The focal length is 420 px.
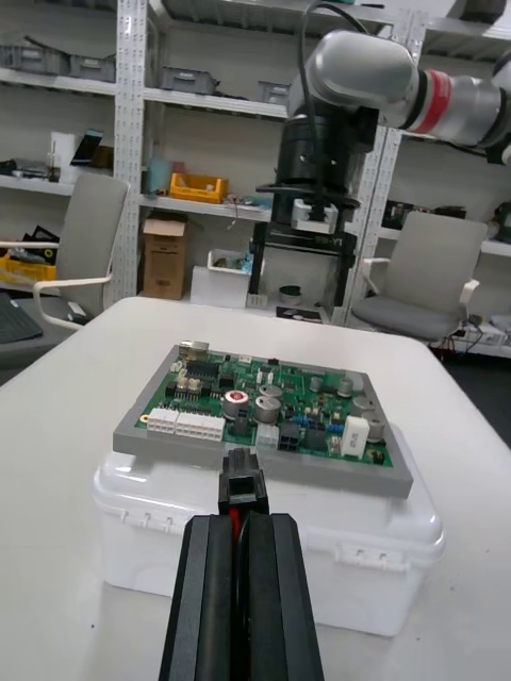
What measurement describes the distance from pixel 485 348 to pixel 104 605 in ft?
9.27

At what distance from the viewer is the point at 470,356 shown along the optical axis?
276.1cm

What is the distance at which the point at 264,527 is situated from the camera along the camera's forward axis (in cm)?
9.9

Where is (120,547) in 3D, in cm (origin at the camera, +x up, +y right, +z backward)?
(-15.5, -9.7, -30.8)

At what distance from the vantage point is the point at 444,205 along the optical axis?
2607 millimetres

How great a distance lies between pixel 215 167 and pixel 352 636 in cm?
260.0

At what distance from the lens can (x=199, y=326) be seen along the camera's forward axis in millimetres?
897

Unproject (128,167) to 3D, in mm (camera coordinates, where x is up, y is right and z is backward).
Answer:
(952, -685, -2306)

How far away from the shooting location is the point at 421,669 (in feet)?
0.97

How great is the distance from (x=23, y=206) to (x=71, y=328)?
1.82 m

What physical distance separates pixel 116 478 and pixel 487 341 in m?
2.84

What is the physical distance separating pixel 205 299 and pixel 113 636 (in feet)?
7.89

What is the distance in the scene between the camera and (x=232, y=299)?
2635 millimetres

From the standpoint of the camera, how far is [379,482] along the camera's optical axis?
0.27 m

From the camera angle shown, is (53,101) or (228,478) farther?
(53,101)

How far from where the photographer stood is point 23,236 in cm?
278.0

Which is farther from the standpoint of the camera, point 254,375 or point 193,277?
point 193,277

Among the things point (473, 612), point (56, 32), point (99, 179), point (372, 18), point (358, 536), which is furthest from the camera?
point (56, 32)

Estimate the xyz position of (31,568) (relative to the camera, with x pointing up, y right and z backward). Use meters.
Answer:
(-0.184, -0.176, -0.329)

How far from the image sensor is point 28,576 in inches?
12.72

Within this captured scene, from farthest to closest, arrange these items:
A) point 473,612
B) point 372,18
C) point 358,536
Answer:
point 372,18
point 473,612
point 358,536

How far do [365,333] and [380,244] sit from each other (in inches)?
62.37

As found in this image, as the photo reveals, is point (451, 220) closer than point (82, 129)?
Yes
